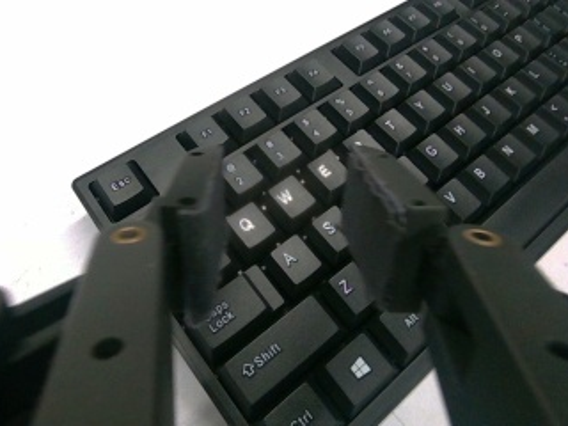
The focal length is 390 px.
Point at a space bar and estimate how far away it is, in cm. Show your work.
Position in the image: (547, 192)
Opposite edges: (538, 174), (567, 203)
Apparent size = sqrt((567 - 538)^2 + (203 - 174)^2) = 41 px
Physical size: about 1.5 cm
Distance = focal length * physical size / apparent size = 390 * 1.5 / 41 = 14.3 cm
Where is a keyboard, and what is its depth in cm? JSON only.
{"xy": [480, 87], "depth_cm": 17.3}
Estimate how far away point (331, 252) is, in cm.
13.3
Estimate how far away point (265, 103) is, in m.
0.16
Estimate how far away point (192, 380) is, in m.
0.13
